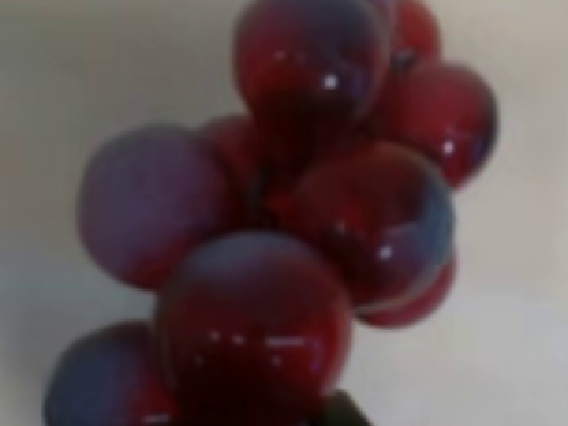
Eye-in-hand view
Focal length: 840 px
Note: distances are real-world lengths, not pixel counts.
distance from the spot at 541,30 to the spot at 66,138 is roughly 9.6 cm
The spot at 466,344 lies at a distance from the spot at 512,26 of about 6.6 cm.
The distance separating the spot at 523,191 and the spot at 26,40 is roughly 10.4 cm.
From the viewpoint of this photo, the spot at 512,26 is 16.6 cm away.
